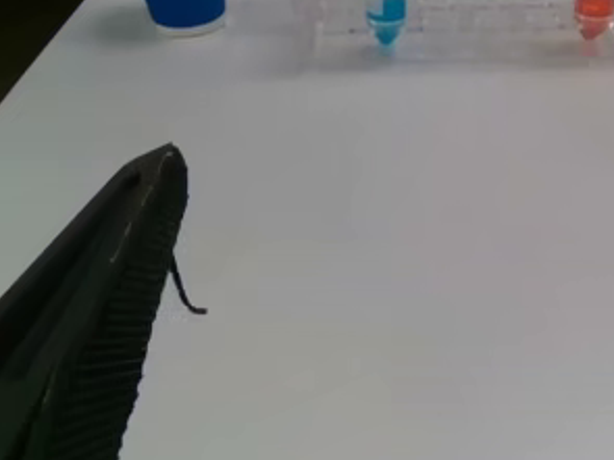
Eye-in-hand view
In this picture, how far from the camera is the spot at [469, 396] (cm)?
27.8 centimetres.
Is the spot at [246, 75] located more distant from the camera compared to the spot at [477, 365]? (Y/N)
Y.
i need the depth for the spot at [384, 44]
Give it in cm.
47.2 centimetres.
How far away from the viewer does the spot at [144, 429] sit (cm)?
28.5 centimetres.
